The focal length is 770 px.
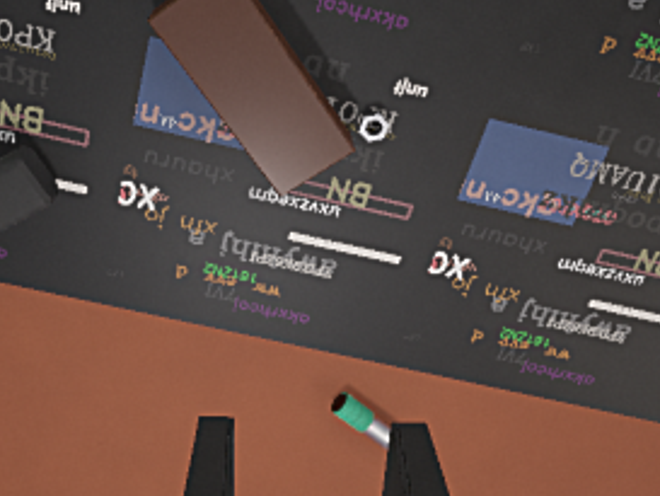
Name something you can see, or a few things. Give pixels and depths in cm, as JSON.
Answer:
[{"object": "battery", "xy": [361, 419], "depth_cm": 46.7}, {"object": "charger", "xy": [6, 192], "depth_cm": 36.9}, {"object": "nut", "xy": [373, 134], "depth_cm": 39.0}, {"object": "block", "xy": [252, 78], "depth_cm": 34.9}]

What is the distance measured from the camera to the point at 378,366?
467 mm

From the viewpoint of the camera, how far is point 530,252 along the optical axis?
436 mm

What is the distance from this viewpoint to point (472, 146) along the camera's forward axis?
403 mm

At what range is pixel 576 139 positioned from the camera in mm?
405

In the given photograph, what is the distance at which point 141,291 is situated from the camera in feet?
1.408

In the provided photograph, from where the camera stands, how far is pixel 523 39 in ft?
1.240

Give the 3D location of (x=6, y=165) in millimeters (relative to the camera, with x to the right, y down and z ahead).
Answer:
(-160, -40, 364)

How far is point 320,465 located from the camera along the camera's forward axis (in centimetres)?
50.1

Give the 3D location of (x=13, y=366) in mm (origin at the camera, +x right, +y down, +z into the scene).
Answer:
(-190, 71, 448)

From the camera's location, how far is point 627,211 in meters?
0.428
